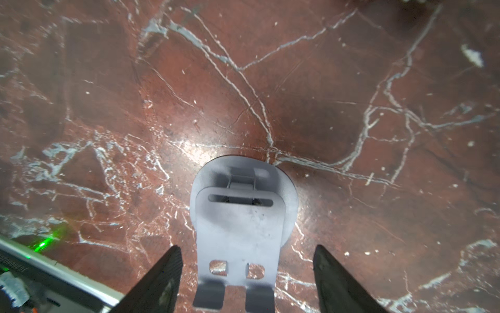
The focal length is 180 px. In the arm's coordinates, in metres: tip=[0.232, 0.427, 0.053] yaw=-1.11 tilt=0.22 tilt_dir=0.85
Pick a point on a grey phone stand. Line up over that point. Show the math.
Grey phone stand: at (238, 221)
Where the gripper would land: (249, 224)
Gap right in the image ≈ -0.008 m
Gap up in the image ≈ 0.002 m
Image right, in the arm's axes = (cos(yaw), sin(yaw)) = (cos(-1.11), sin(-1.11)) = (0.445, -0.896)
Image up, in the arm's axes = (-sin(yaw), cos(yaw)) = (0.896, 0.445)
Move = gap right × image right + gap up × image up = -0.008 × (0.445, -0.896) + 0.002 × (0.896, 0.445) = (-0.002, 0.008) m
Target = tip + move = (0.232, 0.427) + (-0.002, 0.008) = (0.230, 0.435) m
Distance to move = √((-0.002)² + 0.008²) = 0.008 m
Already lined up (within 0.02 m)? 0.008 < 0.02, so yes
